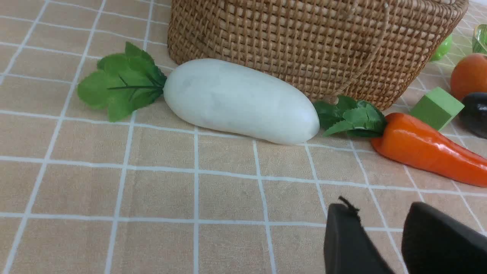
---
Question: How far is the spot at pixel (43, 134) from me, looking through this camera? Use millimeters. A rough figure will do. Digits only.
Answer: 244

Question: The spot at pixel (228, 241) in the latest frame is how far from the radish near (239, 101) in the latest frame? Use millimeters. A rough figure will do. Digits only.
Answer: 106

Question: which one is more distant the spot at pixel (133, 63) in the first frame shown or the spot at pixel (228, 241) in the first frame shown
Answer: spot at pixel (133, 63) in the first frame shown

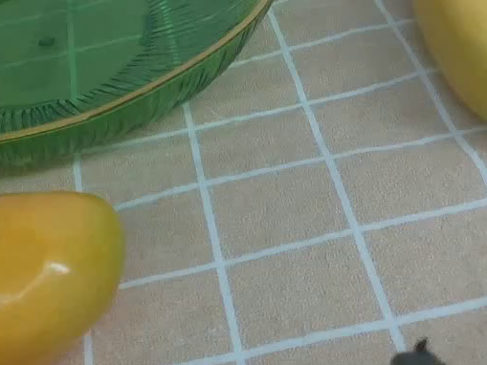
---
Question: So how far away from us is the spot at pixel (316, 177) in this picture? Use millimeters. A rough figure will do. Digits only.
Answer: 328

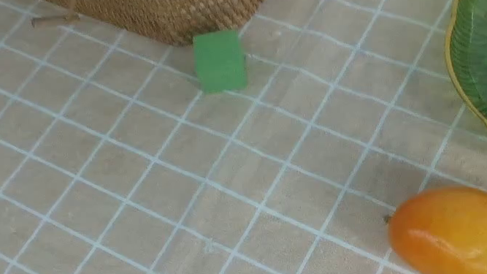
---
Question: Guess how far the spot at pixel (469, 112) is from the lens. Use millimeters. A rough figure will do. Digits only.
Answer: 503

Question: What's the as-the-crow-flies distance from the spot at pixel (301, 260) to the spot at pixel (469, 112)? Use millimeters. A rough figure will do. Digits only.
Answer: 172

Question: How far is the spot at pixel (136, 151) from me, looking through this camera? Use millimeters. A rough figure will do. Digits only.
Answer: 531

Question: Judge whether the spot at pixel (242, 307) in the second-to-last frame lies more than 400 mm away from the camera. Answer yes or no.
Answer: No.

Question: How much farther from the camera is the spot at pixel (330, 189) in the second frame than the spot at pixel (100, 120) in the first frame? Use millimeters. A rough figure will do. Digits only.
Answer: 54

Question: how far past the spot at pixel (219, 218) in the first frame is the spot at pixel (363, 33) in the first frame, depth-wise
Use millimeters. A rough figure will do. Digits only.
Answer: 40

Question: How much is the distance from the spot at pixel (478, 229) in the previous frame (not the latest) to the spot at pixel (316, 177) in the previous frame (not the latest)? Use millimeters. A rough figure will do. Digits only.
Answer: 62

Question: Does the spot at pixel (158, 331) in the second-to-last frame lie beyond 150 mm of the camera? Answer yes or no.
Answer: Yes.

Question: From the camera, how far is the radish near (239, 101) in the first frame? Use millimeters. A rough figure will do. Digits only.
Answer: 268

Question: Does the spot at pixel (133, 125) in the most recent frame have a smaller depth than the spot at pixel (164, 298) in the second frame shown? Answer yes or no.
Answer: No.

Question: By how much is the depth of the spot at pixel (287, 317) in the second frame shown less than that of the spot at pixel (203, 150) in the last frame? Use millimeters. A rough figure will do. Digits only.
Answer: 240

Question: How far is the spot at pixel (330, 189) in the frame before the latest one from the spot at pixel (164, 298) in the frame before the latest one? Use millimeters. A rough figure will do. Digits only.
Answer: 75

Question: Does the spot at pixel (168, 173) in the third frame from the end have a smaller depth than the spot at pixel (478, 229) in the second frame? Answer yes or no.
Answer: Yes.

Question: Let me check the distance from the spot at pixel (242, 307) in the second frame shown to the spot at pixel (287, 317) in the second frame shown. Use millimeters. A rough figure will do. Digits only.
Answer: 16

